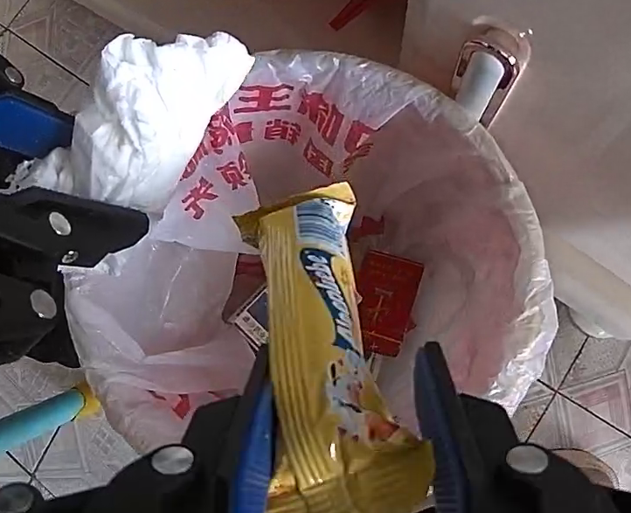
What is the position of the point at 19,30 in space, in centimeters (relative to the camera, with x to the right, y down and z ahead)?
(-40.3, -29.4, 59.6)

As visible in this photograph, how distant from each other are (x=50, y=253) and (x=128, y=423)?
0.177 meters

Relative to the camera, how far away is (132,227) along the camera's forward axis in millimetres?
158

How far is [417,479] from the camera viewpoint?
0.097 metres

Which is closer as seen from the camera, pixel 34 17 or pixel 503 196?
pixel 503 196

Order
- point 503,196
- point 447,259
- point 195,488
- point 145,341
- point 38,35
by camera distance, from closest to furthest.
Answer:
point 195,488 → point 503,196 → point 145,341 → point 447,259 → point 38,35

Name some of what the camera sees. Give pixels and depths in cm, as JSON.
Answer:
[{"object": "yellow snack wrapper", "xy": [322, 333], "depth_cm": 11.7}, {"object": "teal stick", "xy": [21, 429], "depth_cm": 40.0}, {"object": "tissue", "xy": [152, 114], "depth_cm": 14.8}]

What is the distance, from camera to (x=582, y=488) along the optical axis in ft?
0.217

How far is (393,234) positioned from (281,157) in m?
0.134

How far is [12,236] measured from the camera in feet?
0.344

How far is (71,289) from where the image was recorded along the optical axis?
0.272 m

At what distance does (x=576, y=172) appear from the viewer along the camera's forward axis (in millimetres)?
286

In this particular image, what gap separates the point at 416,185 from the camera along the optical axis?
34.7 centimetres

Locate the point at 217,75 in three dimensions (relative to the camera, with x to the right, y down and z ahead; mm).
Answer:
(-32, -57, 164)

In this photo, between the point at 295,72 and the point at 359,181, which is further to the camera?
the point at 359,181

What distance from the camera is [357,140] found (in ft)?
1.024

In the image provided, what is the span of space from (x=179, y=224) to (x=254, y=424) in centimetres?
25.2

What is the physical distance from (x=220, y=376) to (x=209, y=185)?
127 mm
